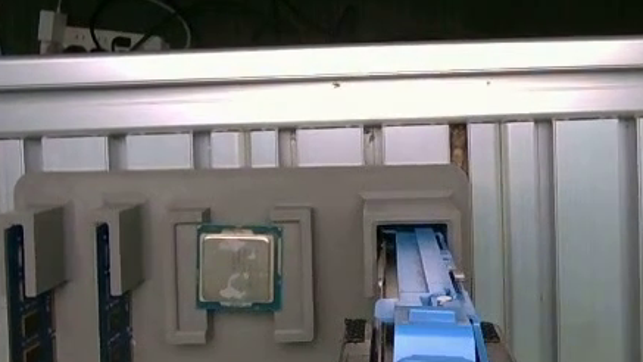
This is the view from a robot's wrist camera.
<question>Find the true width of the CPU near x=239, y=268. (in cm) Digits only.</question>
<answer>3.7</answer>
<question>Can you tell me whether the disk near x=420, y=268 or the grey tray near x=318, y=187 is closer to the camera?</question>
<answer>disk</answer>
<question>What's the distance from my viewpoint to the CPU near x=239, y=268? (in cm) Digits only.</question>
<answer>25.1</answer>
